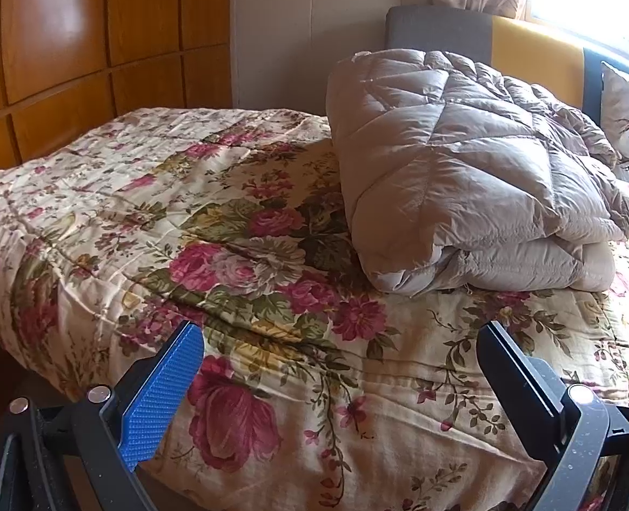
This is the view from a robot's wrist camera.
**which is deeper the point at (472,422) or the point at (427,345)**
The point at (427,345)

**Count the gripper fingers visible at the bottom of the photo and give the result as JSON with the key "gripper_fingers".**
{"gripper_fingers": 2}

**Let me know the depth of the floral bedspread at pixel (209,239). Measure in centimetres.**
29.7 centimetres

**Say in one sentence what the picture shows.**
The picture shows a robot-style gripper in front of a bed with a flowery cover and a folded puffy comforter on it.

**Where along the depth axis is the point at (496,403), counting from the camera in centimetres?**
15.7 centimetres

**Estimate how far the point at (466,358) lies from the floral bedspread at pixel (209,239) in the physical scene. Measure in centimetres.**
23.4 centimetres

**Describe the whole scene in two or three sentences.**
A bed is covered with a cream sheet printed with pink roses and green leaves, and a folded, quilted, pale beige comforter rests on top of it. Behind the bed are a brown wood panel on the left, a plain wall, and a grey and yellow headboard beneath a bright window on the right. Two dark gripper fingers reach in from the bottom corners, the left one showing a blue textured pad.

